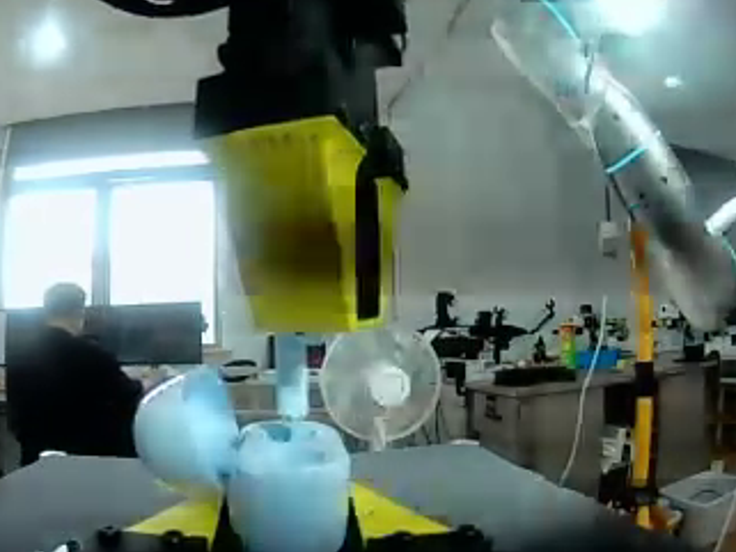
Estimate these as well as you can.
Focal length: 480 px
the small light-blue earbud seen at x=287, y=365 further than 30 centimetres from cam Nope.
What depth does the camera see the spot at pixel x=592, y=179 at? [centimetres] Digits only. 322
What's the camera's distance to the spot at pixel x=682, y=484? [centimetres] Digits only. 144
